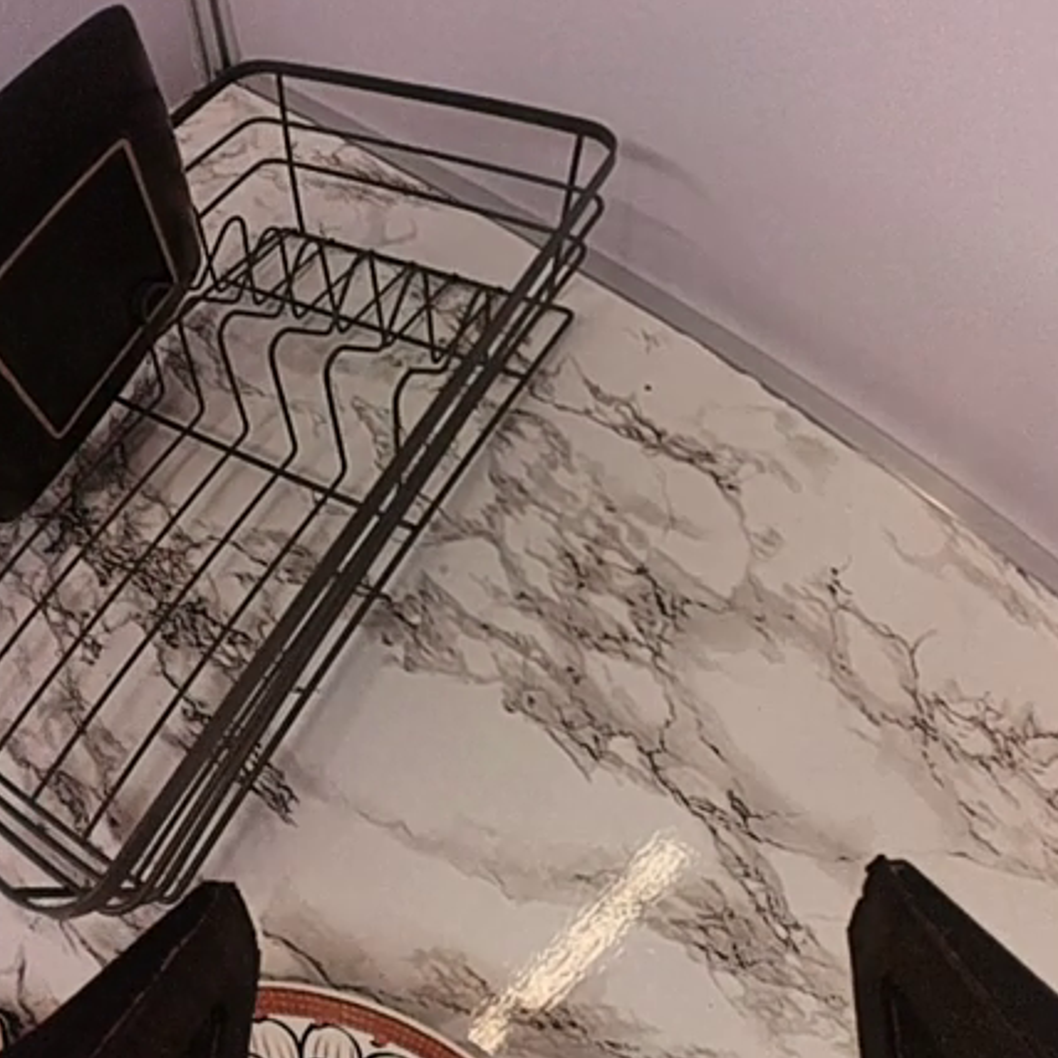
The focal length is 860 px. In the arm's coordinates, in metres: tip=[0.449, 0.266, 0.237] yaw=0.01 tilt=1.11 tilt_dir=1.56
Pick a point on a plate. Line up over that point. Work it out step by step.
Plate: at (318, 1041)
Spot straight below the gripper: (526, 1012)
Error right in the image ≈ -0.071 m
Error up in the image ≈ -0.015 m
Image right, in the arm's axes = (cos(yaw), sin(yaw)) = (cos(0.01), sin(0.01)) = (1.000, 0.010)
Image up, in the arm's axes = (-sin(yaw), cos(yaw)) = (-0.010, 1.000)
Move = error right · image right + error up · image up = -0.071 · (1.000, 0.010) + (-0.015) · (-0.010, 1.000) = (-0.071, -0.016) m
New position = tip + move = (0.449, 0.266) + (-0.071, -0.016) = (0.378, 0.250) m
Distance to move = √((-0.071)² + (-0.016)²) = 0.073 m
Lined up before moving (within 0.02 m)? 0.073 ≥ 0.02, so no
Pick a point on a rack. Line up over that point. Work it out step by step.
Rack: at (75, 677)
Spot straight below the gripper: (526, 1012)
Error right in the image ≈ -0.205 m
Error up in the image ≈ 0.129 m
Image right, in the arm's axes = (cos(yaw), sin(yaw)) = (cos(0.01), sin(0.01)) = (1.000, 0.010)
Image up, in the arm's axes = (-sin(yaw), cos(yaw)) = (-0.010, 1.000)
Move = error right · image right + error up · image up = -0.205 · (1.000, 0.010) + 0.129 · (-0.010, 1.000) = (-0.206, 0.127) m
New position = tip + move = (0.449, 0.266) + (-0.206, 0.127) = (0.243, 0.393) m
Distance to move = √((-0.206)² + 0.127²) = 0.242 m
Lined up before moving (within 0.02 m)? 0.242 ≥ 0.02, so no
